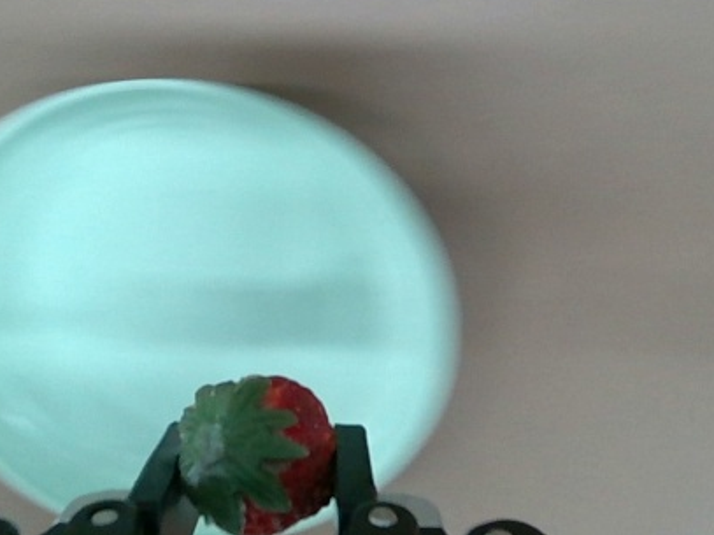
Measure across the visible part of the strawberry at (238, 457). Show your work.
Physical size ≈ 3.1 cm
Edges: (179, 457), (334, 457)
Size in the image = 334 − 179 = 155 px
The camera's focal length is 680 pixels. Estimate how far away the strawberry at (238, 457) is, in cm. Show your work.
Depth = focal length × physical size ÷ size in the image = 680 × 3.1 ÷ 155 = 13.6 cm
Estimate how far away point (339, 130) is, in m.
0.246
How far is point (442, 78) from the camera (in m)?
0.238
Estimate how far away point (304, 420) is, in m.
0.139
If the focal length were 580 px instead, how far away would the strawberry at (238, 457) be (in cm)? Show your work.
Depth = focal length × physical size ÷ size in the image = 580 × 3.1 ÷ 155 = 11.6 cm
